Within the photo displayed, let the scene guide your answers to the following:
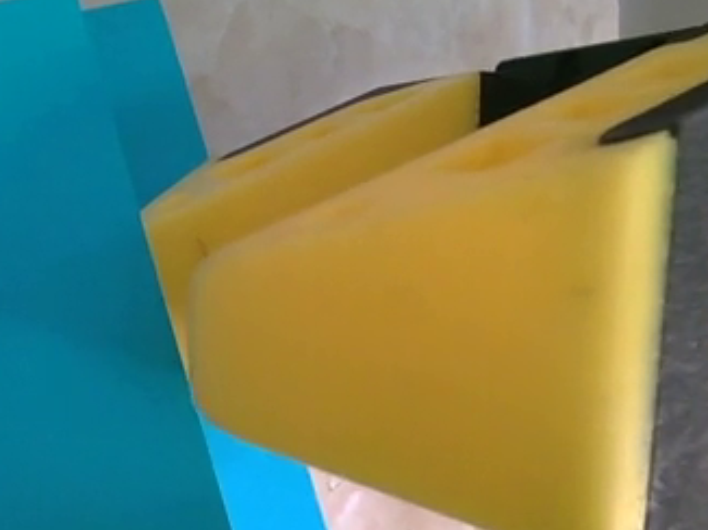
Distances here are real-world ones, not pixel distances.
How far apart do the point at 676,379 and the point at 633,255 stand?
0.010 m

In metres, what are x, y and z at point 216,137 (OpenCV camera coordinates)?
(-0.031, -0.028, 0.192)

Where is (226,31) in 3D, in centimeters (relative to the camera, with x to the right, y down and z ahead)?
(-2.9, -5.2, 19.7)

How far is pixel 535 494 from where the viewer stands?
61 mm

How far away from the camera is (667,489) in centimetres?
6.1

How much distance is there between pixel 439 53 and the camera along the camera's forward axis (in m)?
0.282

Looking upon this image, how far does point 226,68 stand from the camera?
0.645ft

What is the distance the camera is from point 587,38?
15.78 inches

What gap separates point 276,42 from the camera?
8.34 inches

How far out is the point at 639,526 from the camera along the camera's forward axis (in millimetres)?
61

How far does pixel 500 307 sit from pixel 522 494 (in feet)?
0.045

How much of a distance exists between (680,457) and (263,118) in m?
0.159

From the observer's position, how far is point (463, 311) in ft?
0.201

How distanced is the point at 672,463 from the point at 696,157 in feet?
0.070

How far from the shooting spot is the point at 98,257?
0.083 meters

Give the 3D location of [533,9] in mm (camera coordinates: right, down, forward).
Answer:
(69, -98, 349)
